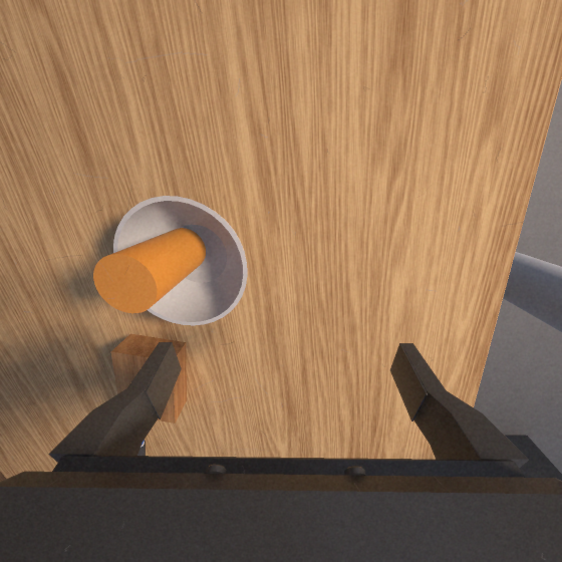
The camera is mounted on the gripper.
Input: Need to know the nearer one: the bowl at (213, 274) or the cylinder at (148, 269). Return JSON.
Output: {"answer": "cylinder"}
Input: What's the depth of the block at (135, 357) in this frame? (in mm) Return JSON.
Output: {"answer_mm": 217}
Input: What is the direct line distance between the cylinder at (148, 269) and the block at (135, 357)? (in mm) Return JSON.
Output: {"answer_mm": 131}
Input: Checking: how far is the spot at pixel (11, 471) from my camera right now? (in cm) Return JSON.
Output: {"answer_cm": 34.7}
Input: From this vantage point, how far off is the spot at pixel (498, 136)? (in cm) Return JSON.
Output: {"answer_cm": 16.1}
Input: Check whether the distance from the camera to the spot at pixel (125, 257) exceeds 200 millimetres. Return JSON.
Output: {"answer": false}
